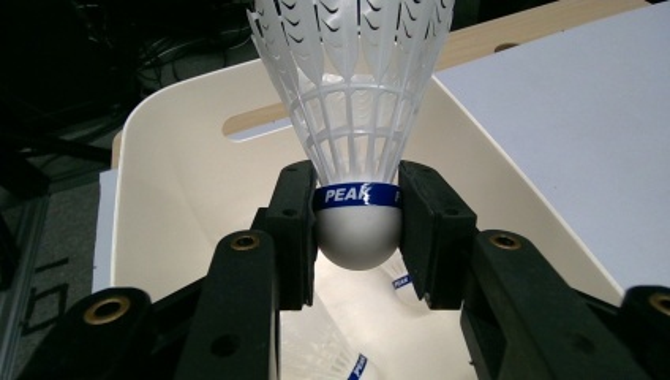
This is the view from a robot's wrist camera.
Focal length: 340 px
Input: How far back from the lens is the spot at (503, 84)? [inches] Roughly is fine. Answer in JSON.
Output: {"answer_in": 16}
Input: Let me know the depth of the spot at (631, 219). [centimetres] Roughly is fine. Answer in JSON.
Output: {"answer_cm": 30}
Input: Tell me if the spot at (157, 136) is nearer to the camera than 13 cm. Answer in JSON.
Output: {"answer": false}
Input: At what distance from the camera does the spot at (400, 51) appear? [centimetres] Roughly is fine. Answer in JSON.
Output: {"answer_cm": 8}
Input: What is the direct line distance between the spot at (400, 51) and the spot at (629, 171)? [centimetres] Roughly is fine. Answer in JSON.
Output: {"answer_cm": 36}
